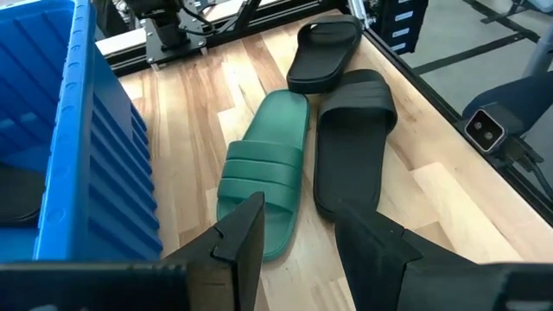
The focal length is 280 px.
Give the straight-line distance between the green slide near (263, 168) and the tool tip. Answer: 21.8 cm
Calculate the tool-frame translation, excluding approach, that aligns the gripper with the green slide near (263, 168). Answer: left: 2.8 cm, then down: 6.8 cm
